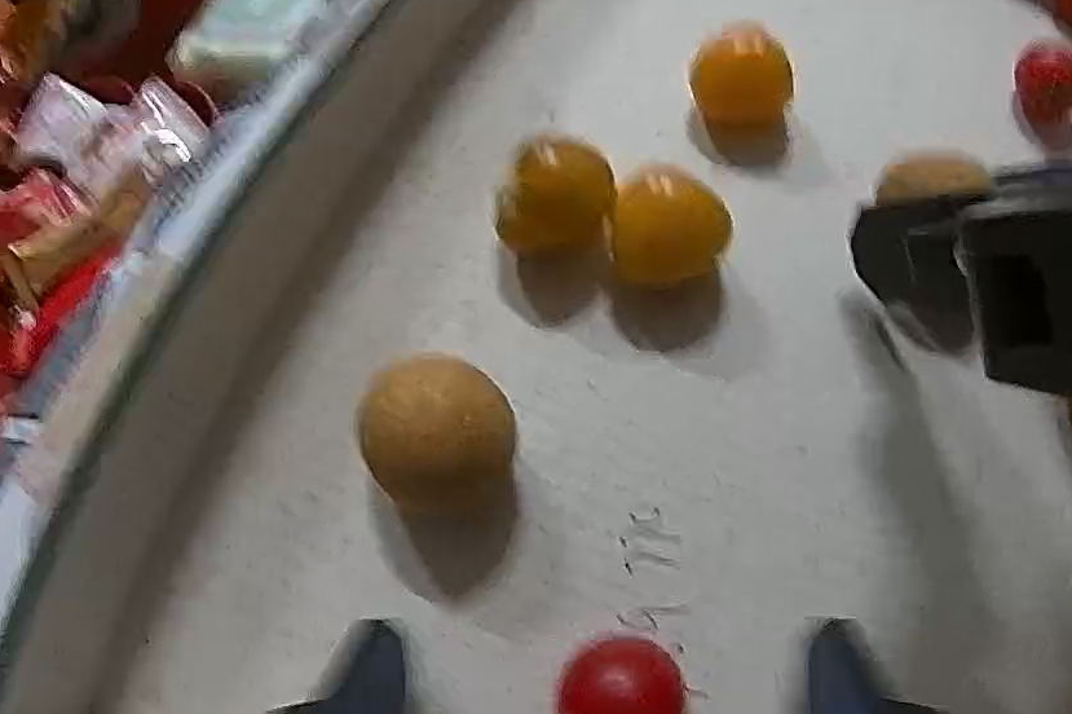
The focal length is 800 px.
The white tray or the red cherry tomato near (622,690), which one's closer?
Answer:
the red cherry tomato
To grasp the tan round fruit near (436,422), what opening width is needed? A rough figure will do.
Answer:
roughly 25 mm
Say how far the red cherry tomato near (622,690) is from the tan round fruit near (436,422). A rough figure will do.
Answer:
roughly 49 mm
